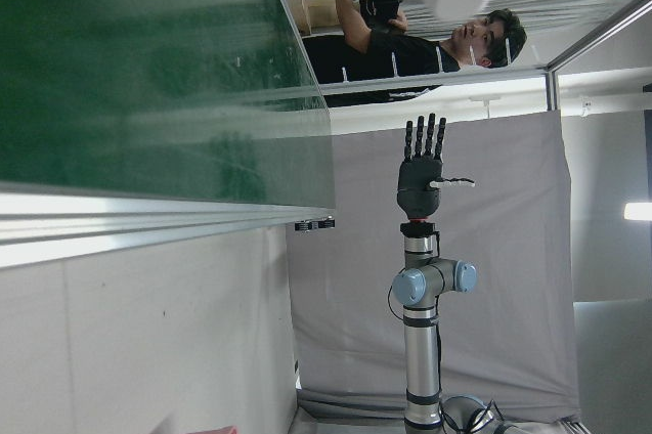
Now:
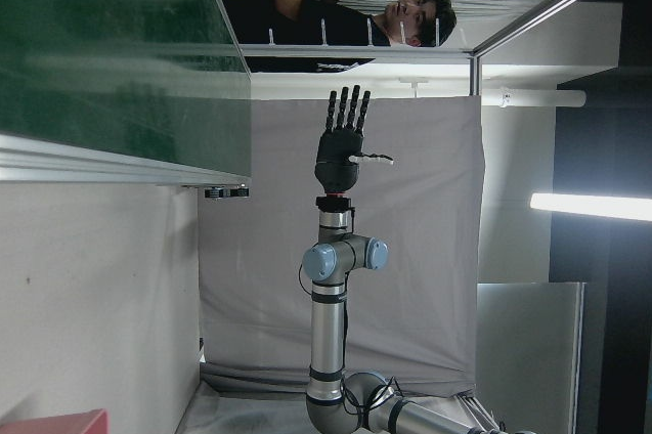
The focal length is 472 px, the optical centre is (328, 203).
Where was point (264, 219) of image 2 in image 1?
[349, 247]
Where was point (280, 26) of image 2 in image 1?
[352, 63]
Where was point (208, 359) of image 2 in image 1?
[304, 386]
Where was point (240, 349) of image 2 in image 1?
[333, 375]
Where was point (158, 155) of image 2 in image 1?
[279, 201]
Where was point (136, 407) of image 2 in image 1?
[247, 430]
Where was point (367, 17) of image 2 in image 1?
[436, 45]
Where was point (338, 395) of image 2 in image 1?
[437, 419]
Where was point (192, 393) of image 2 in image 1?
[292, 419]
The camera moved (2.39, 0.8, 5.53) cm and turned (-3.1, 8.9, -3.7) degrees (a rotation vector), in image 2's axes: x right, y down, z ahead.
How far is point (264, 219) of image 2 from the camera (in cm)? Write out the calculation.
Match in image 1: (349, 247)
Lens distortion: small
Corrected for the turn = (349, 247) rotated by (3.1, -8.9, 3.7) degrees = (273, 220)
Shift in x = 273 − 264 = 9 px, too small to triangulate
Depth ≈ 155.5 cm
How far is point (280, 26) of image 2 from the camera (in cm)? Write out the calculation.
Match in image 1: (352, 63)
Lens distortion: small
Corrected for the turn = (352, 63) rotated by (3.1, -8.9, 3.7) degrees = (288, 34)
Shift in x = 288 − 280 = 8 px, too small to triangulate
Depth ≈ 167.7 cm
